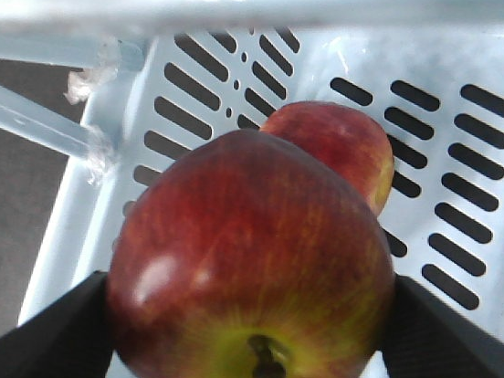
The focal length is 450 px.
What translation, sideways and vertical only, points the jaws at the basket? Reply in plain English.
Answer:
Lining the jaws up with the basket requires a translation of 0.124 m right and 0.029 m up.
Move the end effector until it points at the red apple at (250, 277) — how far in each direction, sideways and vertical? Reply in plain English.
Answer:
In its own frame, the gripper should go toward the red apple at (250, 277) by 0.001 m left and 0.024 m up.
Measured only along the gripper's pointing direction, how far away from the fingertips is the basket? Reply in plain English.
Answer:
Measured along the approach axis, the fingertips are short of the basket by 0.175 m.
